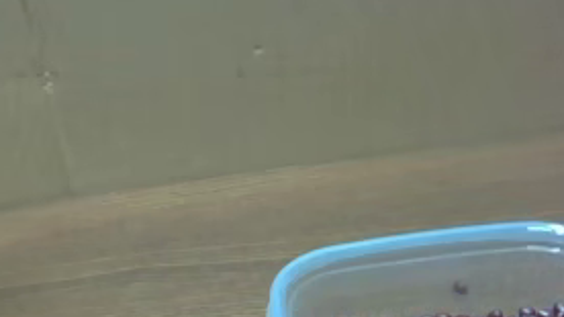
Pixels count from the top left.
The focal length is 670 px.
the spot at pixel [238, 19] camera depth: 578 millimetres
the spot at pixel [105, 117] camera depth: 594 millimetres
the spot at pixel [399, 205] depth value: 538 millimetres
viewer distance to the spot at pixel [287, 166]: 626 millimetres
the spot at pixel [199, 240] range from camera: 514 millimetres
